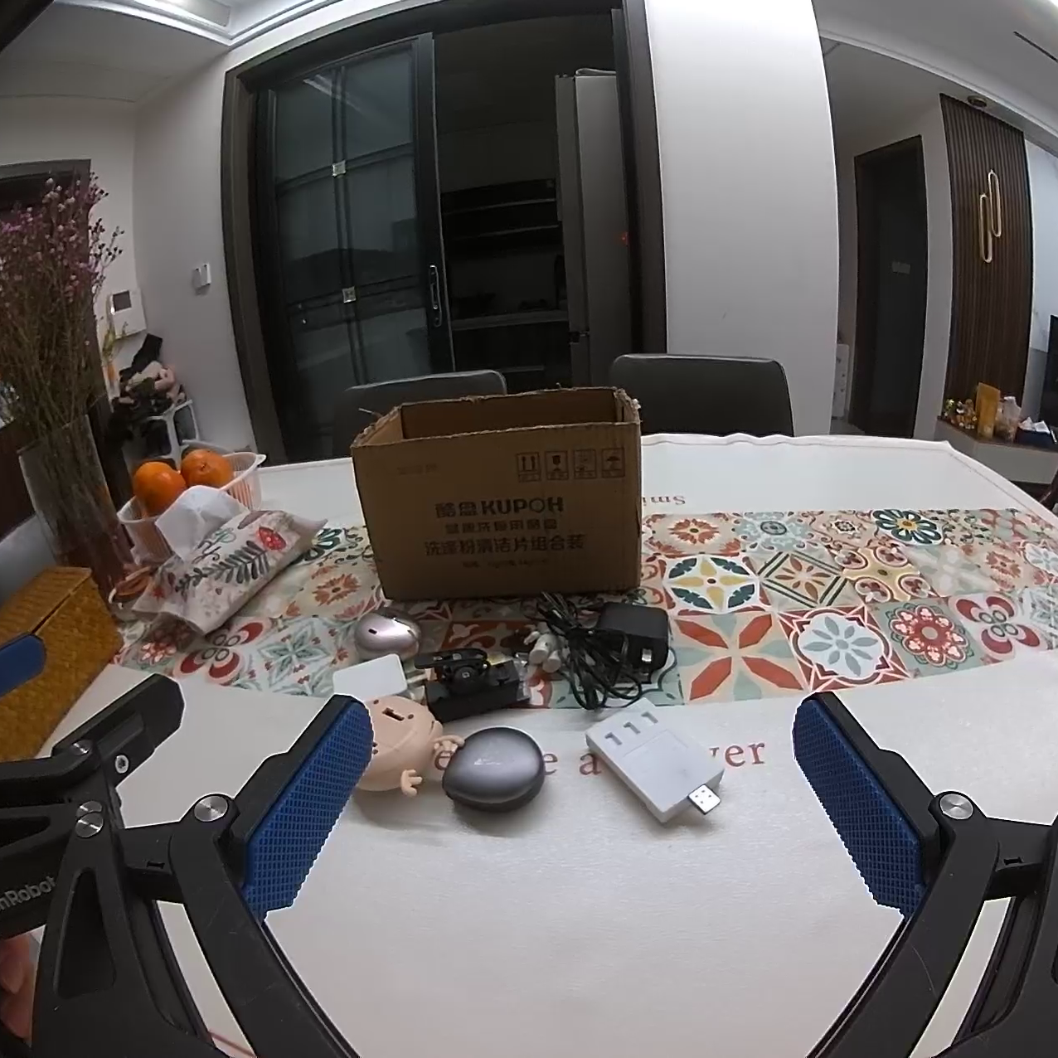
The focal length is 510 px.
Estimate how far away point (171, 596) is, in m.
0.397
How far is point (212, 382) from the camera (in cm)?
154.7
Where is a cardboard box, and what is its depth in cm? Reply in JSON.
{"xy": [503, 512], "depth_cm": 39.6}
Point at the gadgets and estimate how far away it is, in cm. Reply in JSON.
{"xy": [491, 777], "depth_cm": 25.4}
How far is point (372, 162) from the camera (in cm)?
127.4
